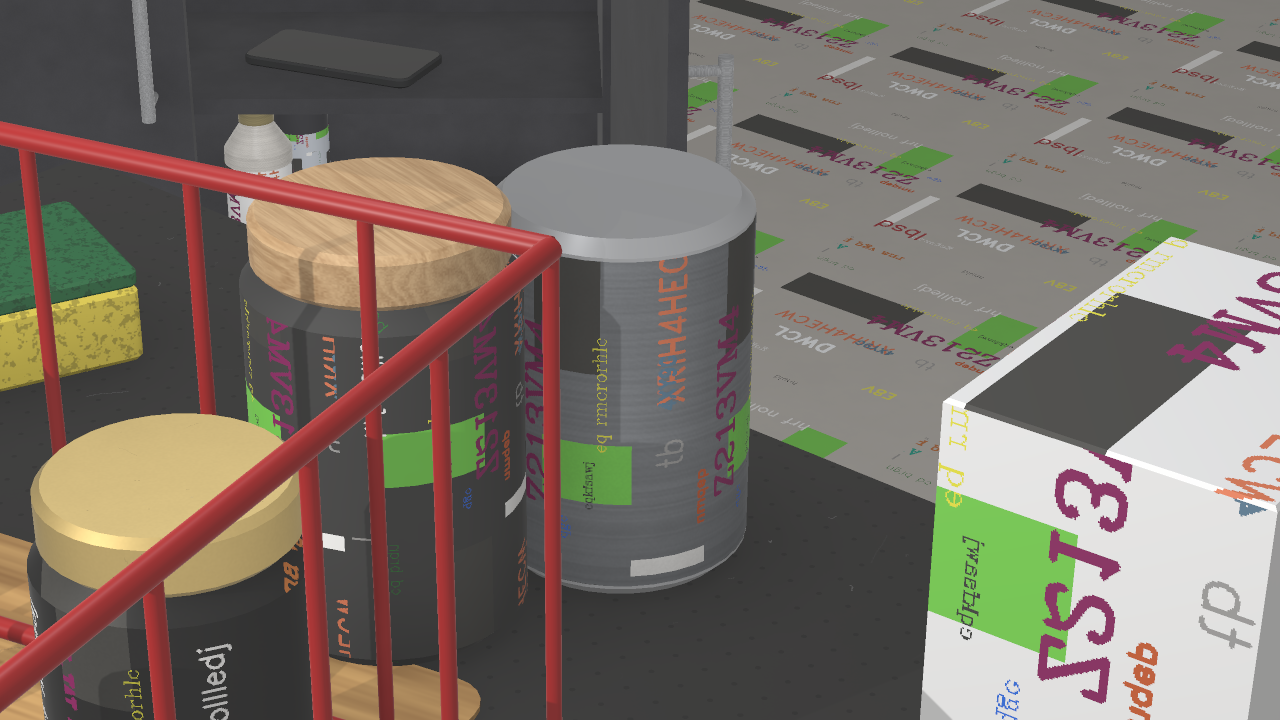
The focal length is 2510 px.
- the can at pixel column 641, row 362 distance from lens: 67.2 cm
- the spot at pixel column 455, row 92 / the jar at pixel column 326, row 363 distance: 143.6 cm
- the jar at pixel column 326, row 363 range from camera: 62.7 cm
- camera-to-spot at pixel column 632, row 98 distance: 188.2 cm
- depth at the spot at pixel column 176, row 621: 53.6 cm
